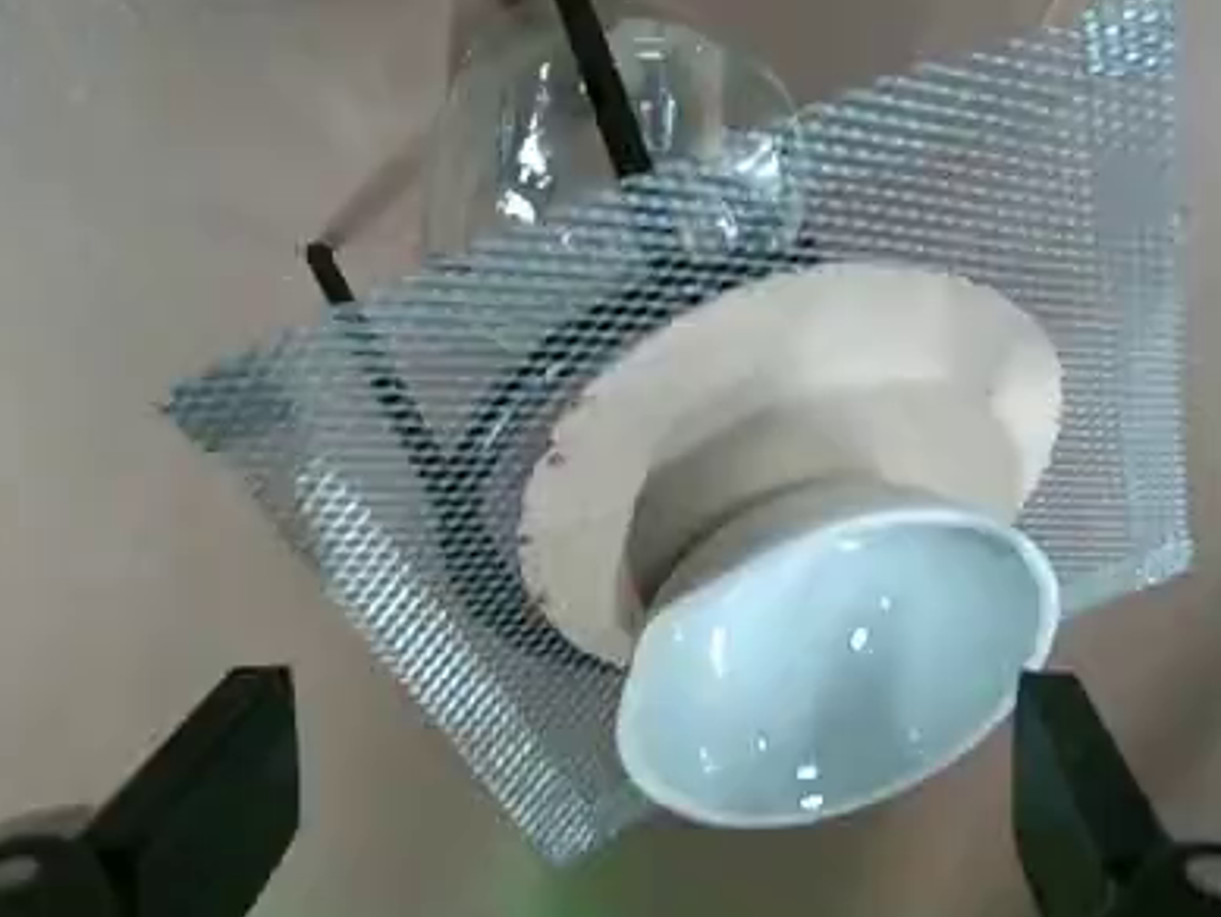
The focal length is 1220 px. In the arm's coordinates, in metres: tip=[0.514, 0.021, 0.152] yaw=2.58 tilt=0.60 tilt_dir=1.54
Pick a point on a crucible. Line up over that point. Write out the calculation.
Crucible: at (817, 670)
Spot straight below the gripper: (655, 666)
Error right in the image ~ 0.024 m
Error up in the image ~ -0.012 m
Image right, in the arm's axes = (cos(yaw), sin(yaw)) = (cos(2.58), sin(2.58)) = (-0.846, 0.533)
Image up, in the arm's axes = (-sin(yaw), cos(yaw)) = (-0.533, -0.846)
Move = error right * image right + error up * image up = 0.024 * (-0.846, 0.533) + (-0.012) * (-0.533, -0.846) = (-0.014, 0.023) m
Target = tip + move = (0.514, 0.021) + (-0.014, 0.023) = (0.500, 0.044) m
Length of the move = sqrt((-0.014)**2 + 0.023**2) = 0.027 m
Lined up before the move (within 0.02 m)? 0.027 >= 0.02, so no
